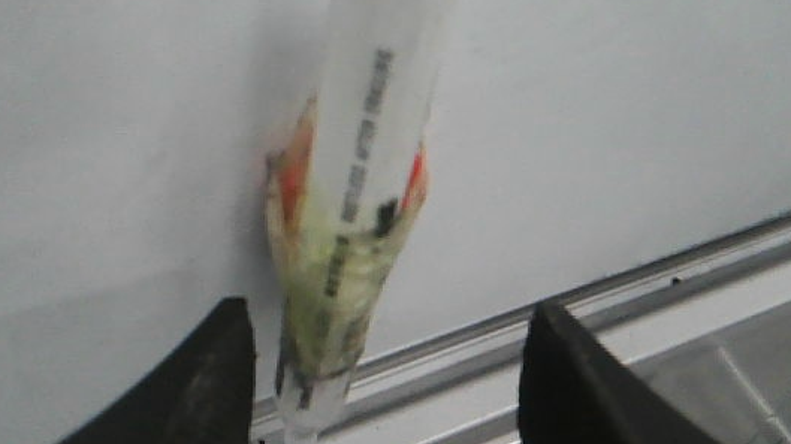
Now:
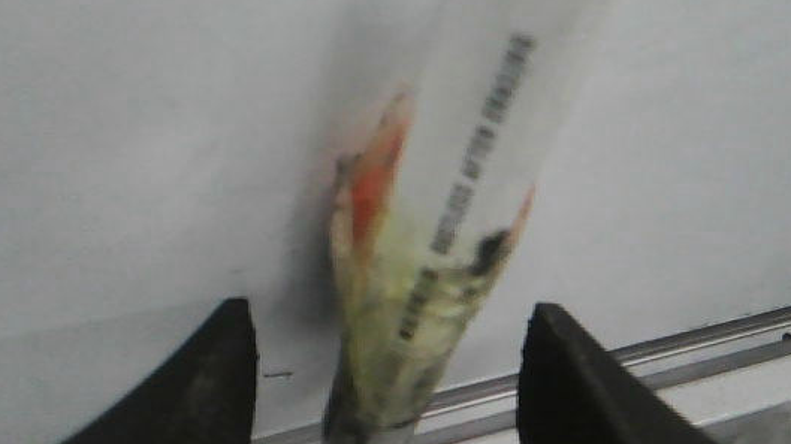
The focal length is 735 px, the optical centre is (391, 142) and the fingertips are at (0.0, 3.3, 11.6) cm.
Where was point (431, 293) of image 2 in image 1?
[346, 255]
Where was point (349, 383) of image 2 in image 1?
[292, 342]
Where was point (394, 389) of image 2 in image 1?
[327, 341]
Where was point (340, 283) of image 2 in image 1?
[277, 258]
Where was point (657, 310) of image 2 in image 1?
[557, 267]
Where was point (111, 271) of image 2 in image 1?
[83, 266]
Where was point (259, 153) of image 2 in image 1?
[200, 156]
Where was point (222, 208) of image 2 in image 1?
[174, 205]
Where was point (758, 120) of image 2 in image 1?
[609, 98]
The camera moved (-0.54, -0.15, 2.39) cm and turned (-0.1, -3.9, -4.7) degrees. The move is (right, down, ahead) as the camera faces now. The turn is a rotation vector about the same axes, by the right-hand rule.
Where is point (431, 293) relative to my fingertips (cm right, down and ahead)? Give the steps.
In image 1: (346, 255)
Lens distortion: small
With the camera's turn undone = (346, 255) rotated by (0.1, 3.9, 4.7) degrees = (387, 251)
Parallax in x = 387 - 431 = -44 px
Pixels from centre = 387 - 391 = -4 px
Depth = (focal length × move right - pixels from centre × move ahead) / parallax = (735 × (-0.54) - (-4) × 2.39) / (-44) = (-396.9 - (-9.56)) / (-44) = -387.34 / (-44) = 8.8 cm
Right of the camera = (x - centre x) × depth / focal length = (431 - 391) × 8.8 / 735 = 0.5 cm
Down from the camera = (y - centre y) × depth / focal length = (293 - 142) × 8.8 / 735 = 1.8 cm
From the fingertips = (right, down, depth) - fingertips = (0.5, 1.8, 8.8) - (0.0, 3.3, 11.6) = (0.5, -1.5, -2.8) cm
Between the fingers? no
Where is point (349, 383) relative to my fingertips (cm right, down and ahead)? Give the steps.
In image 1: (292, 342)
Lens distortion: small
With the camera's turn undone = (292, 342) rotated by (0.1, 3.9, 4.7) degrees = (327, 332)
Parallax in y = 332 - 383 = -51 px
Pixels from centre = 332 - 142 = 190 px
Depth = (focal length × move down - pixels from centre × move ahead) / parallax = (735 × (-0.15) - 190 × 2.39) / (-51) = (-110.25 - 454.1) / (-51) = -564.35 / (-51) = 11.1 cm
Right of the camera = (x - centre x) × depth / focal length = (349 - 391) × 11.1 / 735 = -0.6 cm
Down from the camera = (y - centre y) × depth / focal length = (383 - 142) × 11.1 / 735 = 3.6 cm
From the fingertips = (right, down, depth) - fingertips = (-0.6, 3.6, 11.1) - (0.0, 3.3, 11.6) = (-0.6, 0.3, -0.5) cm
Between the fingers? yes
